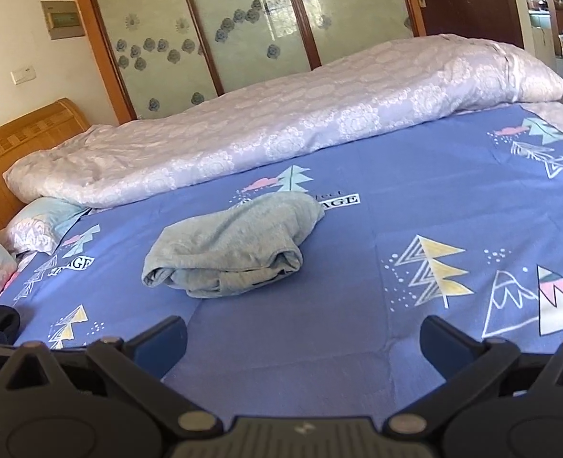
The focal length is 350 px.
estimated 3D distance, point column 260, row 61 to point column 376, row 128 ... 62.6 inches
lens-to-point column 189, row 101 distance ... 90.2 inches
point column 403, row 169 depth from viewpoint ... 25.5 inches
